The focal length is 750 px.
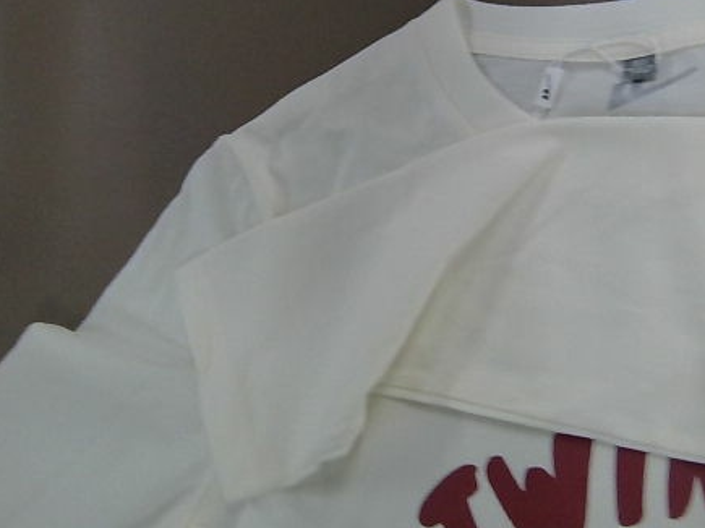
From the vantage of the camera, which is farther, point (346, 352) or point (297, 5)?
point (297, 5)

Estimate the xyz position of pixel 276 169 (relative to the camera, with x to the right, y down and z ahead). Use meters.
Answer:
(-0.038, -0.047, 0.373)

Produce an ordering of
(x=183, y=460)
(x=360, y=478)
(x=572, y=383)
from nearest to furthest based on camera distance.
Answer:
(x=572, y=383)
(x=360, y=478)
(x=183, y=460)

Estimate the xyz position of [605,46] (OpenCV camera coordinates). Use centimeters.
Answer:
(11.4, -9.8, 32.5)

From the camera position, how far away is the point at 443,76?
13.75 inches

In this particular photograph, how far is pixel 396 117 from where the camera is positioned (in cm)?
35.5

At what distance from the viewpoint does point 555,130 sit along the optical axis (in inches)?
12.91

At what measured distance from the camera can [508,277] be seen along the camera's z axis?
0.327 meters

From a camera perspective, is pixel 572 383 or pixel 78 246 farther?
pixel 78 246

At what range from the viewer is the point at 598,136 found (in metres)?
0.321

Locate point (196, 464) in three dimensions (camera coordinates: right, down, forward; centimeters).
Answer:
(-7.2, 9.4, 36.6)

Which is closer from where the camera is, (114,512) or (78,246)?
(114,512)

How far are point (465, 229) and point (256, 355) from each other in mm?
116

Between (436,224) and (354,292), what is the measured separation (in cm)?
5.0

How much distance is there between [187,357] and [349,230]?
3.98 inches

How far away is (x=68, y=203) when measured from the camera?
412 mm

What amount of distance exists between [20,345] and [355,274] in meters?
0.186

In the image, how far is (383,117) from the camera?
357mm

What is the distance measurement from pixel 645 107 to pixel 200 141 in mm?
219

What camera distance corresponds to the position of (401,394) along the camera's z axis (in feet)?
1.098

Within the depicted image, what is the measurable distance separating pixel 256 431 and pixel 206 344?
0.162ft

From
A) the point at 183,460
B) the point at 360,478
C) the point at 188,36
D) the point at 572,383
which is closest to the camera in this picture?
the point at 572,383

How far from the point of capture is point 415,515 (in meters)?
0.326
